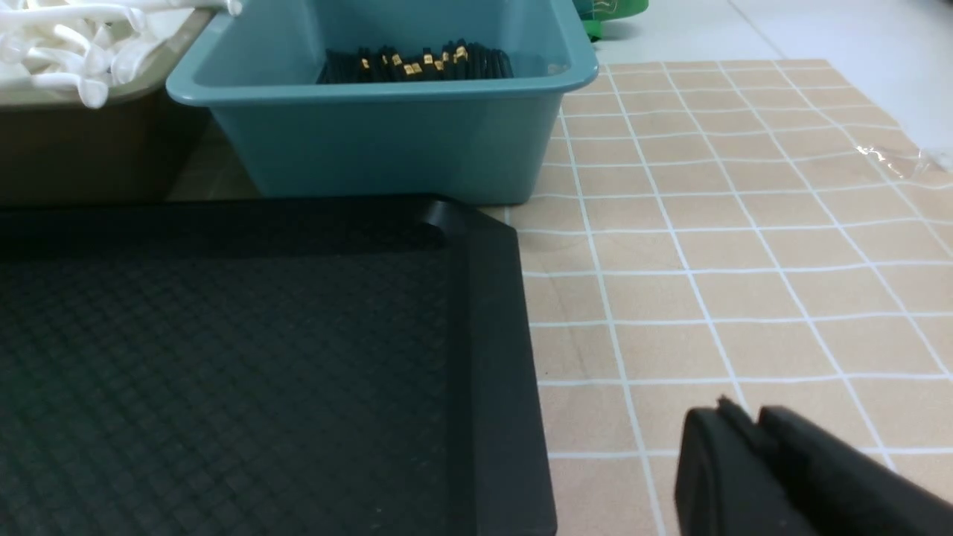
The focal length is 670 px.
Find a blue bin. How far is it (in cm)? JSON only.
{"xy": [387, 141], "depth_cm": 36.9}
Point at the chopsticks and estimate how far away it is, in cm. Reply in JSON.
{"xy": [418, 63], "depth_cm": 57.1}
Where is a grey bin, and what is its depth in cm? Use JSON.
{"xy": [83, 150], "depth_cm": 36.7}
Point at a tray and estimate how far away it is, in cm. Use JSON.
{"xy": [223, 357], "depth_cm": 31.6}
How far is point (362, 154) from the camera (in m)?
0.377
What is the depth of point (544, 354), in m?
0.318
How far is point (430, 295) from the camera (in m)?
0.350
